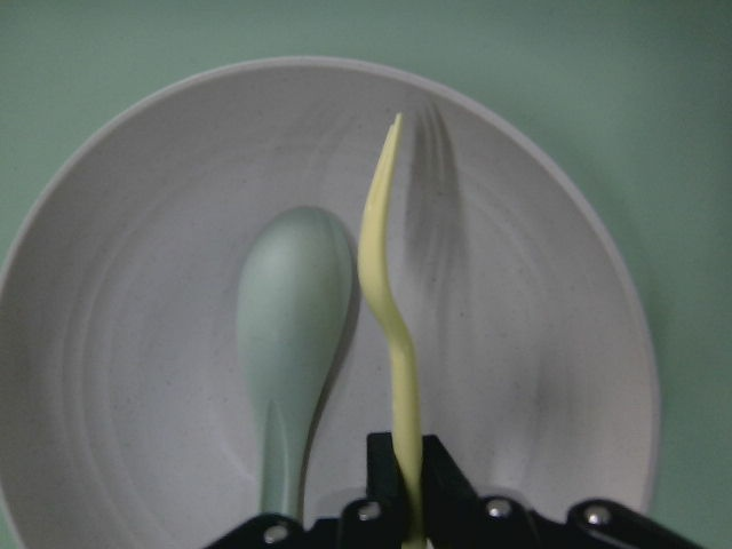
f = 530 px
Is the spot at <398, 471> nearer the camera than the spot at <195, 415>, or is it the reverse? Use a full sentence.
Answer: Between the spot at <398, 471> and the spot at <195, 415>, the one closer to the camera is the spot at <398, 471>.
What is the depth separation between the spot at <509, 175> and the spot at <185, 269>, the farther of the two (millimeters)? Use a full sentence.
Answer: Behind the spot at <509, 175>, at a greater camera distance, sits the spot at <185, 269>, by 28 mm.
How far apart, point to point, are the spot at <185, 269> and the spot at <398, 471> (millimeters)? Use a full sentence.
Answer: A straight line from the spot at <185, 269> to the spot at <398, 471> would be 92 mm long.
